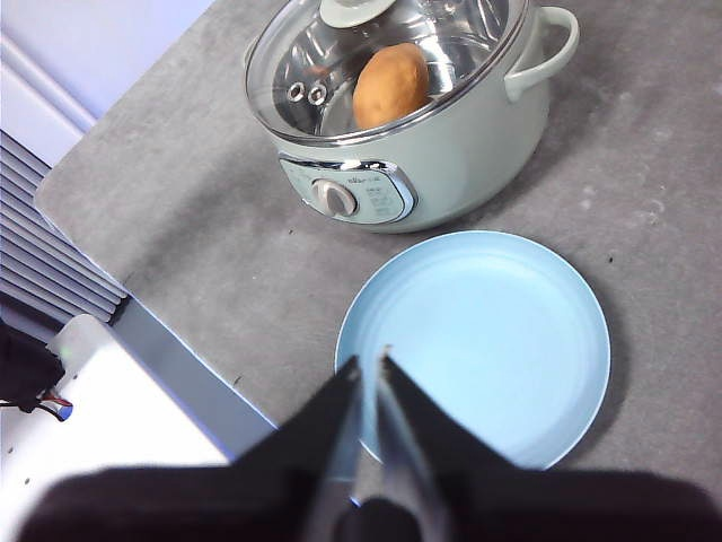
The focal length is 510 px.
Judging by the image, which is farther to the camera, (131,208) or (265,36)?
(131,208)

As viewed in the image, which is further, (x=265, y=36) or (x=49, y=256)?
(x=49, y=256)

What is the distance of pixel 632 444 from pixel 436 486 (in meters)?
0.309

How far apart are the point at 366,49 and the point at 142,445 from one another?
0.428 meters

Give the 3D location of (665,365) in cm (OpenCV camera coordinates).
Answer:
(19.6, 6.4, 33.9)

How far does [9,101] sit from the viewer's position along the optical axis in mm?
1225

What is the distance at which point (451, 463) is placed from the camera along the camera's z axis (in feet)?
0.262

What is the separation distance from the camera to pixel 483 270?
41.7 centimetres

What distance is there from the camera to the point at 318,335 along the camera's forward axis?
0.454 m

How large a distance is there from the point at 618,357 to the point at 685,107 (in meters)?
0.228

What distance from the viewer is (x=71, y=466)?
0.487m

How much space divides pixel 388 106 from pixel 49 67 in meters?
1.209

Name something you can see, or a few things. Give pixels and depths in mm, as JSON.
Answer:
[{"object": "bare plate", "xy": [540, 283], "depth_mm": 391}]

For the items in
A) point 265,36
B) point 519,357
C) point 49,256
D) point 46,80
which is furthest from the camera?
point 49,256

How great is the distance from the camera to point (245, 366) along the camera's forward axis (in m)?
0.467

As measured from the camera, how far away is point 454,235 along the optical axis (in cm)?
42.1

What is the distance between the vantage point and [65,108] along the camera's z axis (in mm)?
1318

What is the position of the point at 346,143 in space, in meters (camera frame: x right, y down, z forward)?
(-0.016, -0.089, 0.362)
